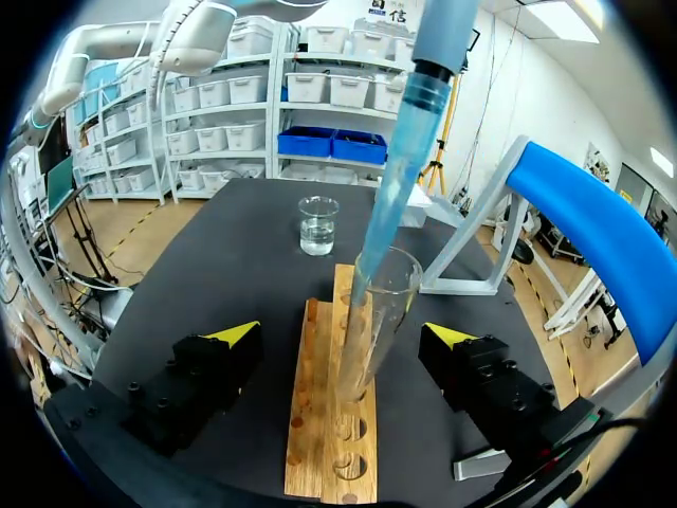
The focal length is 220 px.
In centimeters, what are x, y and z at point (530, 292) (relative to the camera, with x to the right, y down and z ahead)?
(170.9, 41.3, 147.3)

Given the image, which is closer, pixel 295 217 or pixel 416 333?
pixel 416 333

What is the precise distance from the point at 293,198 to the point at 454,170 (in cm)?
224.3

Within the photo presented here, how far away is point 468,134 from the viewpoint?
1908mm

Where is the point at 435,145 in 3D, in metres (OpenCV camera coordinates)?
(0.941, -1.041, 1.980)

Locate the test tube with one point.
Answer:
(383, 307)

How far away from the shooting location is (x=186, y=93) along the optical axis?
126.1cm

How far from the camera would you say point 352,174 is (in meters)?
2.021

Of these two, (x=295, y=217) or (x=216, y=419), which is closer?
(x=216, y=419)

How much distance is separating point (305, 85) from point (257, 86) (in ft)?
1.387

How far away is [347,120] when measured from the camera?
193.9 cm

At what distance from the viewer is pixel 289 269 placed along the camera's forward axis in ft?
1.140

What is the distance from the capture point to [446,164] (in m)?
2.133

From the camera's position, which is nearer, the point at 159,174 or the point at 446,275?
the point at 446,275

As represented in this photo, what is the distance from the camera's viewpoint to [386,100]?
1.329 meters

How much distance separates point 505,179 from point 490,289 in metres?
0.212

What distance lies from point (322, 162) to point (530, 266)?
8.182 feet

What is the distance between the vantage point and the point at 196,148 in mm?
1688
